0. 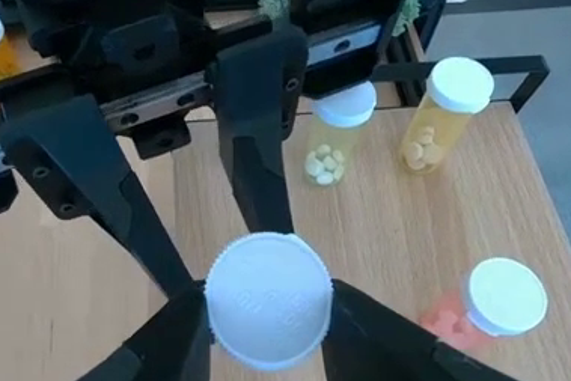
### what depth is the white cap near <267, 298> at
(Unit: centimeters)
About 8.8 cm.

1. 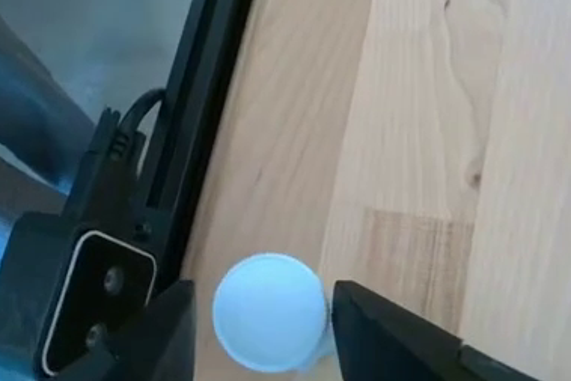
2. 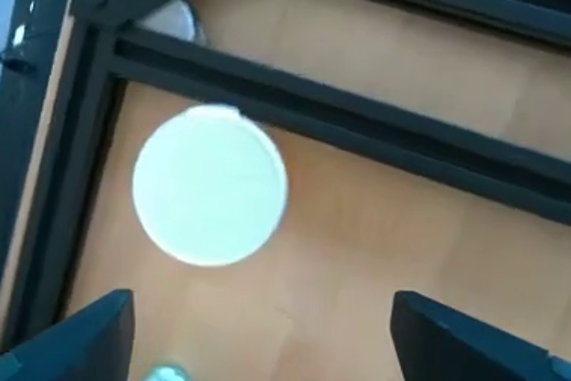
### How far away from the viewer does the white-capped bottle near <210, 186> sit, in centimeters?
About 13.7 cm.

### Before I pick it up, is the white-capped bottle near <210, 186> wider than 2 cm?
Yes.

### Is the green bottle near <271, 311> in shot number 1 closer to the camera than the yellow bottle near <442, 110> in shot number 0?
Yes.

